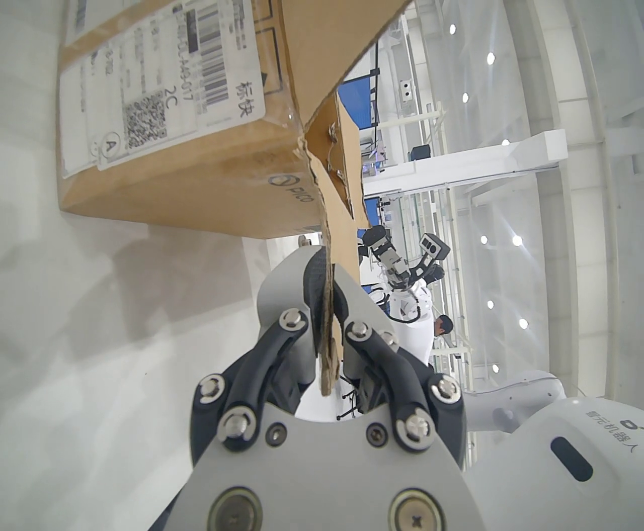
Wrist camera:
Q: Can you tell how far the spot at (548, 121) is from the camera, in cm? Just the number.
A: 387.0
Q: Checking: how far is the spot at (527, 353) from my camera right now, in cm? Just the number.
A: 523.3
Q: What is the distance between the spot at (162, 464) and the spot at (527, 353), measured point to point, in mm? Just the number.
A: 7119
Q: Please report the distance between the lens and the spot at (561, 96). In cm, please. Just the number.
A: 348.9
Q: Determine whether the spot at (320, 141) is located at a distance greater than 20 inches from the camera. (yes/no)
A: no
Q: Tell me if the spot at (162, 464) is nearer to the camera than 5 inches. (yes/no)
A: no
